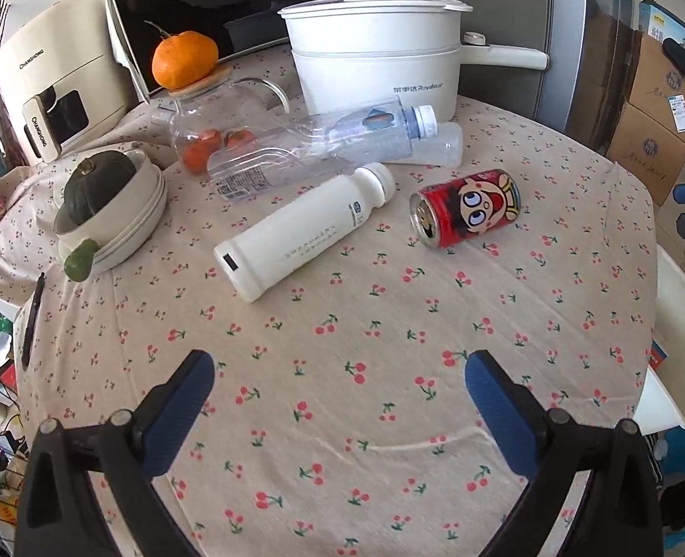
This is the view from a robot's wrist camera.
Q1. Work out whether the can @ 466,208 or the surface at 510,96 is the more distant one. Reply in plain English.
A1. I think the surface at 510,96.

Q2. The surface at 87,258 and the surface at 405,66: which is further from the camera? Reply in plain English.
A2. The surface at 405,66 is the more distant one.

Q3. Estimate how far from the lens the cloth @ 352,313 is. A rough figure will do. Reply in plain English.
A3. The camera is 21 cm from the cloth @ 352,313.

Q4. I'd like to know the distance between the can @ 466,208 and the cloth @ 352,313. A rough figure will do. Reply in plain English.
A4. approx 11 cm

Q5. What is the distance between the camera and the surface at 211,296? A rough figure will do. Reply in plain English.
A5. Somewhere near 23 cm.

